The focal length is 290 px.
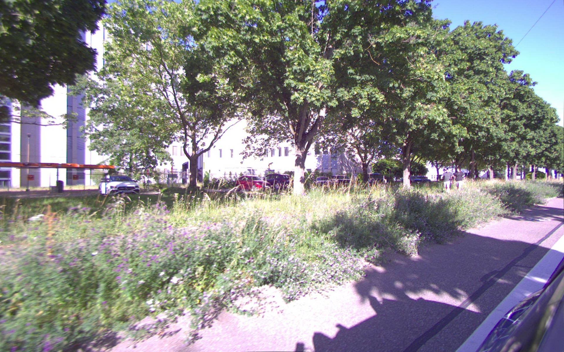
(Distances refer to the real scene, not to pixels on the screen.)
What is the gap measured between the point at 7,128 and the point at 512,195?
2106 inches

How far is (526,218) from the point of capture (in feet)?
32.6

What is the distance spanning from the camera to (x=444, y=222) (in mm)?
6924

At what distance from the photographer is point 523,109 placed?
2568 cm

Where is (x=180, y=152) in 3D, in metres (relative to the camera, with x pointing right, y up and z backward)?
(-19.68, 3.98, -58.67)

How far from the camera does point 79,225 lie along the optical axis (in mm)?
6227

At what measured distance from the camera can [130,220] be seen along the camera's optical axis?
7158 mm

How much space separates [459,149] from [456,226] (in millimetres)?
22253

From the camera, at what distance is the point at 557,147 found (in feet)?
138

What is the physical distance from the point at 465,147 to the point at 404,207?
23040mm

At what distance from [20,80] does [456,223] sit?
1039cm

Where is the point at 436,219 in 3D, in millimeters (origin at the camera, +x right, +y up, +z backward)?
(3915, -1104, -7189)

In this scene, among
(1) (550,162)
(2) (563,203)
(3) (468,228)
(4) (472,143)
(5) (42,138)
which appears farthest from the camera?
(1) (550,162)

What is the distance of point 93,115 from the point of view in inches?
1205

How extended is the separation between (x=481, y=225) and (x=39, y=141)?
49680 mm

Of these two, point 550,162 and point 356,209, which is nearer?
point 356,209

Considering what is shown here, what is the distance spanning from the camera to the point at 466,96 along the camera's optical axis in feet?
54.4

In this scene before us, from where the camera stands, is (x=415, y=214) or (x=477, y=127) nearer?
(x=415, y=214)

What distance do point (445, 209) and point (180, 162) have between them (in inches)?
2225

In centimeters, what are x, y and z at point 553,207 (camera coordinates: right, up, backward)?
(1252, -151, -1326)

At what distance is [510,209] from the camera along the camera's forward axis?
10590 millimetres

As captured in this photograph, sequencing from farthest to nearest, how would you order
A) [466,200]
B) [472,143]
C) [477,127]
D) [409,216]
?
1. [472,143]
2. [477,127]
3. [466,200]
4. [409,216]
